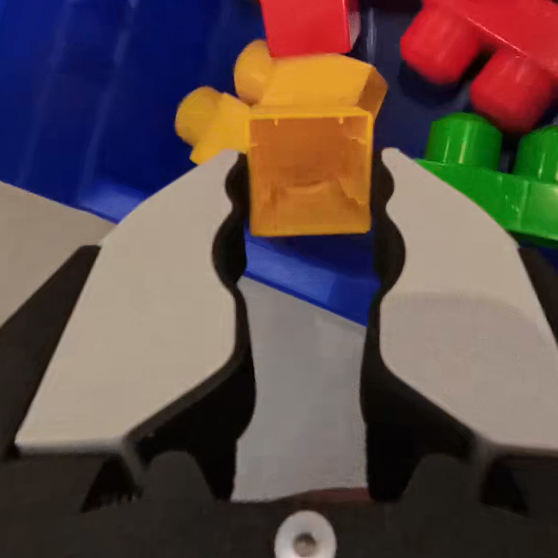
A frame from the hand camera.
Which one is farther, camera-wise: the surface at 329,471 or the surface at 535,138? The surface at 329,471 is the more distant one.
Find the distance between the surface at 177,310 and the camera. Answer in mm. I'd say 83mm.
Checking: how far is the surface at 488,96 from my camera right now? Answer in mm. Estimated at 161mm.
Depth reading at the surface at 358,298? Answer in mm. Close to 168mm.
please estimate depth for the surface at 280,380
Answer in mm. It's 240mm away.
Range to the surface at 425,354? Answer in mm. 75mm or so.
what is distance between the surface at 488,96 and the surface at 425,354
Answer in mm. About 124mm.
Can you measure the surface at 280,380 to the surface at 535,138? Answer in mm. I get 148mm.
